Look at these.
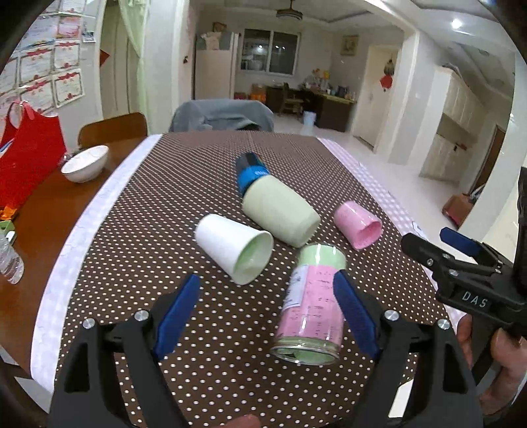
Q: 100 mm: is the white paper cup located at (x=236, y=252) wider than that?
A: No
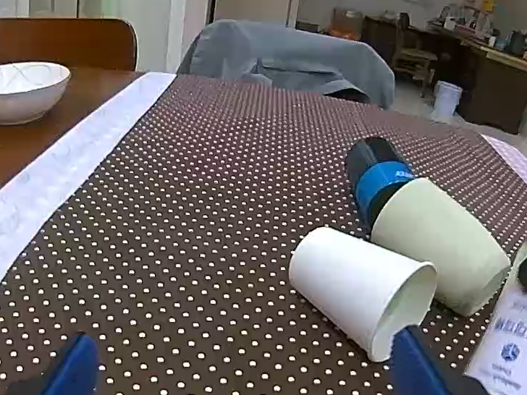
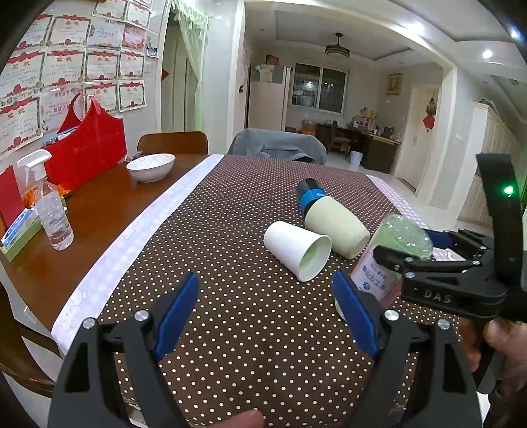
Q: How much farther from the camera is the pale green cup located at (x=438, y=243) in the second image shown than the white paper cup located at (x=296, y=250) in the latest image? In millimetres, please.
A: 54 mm
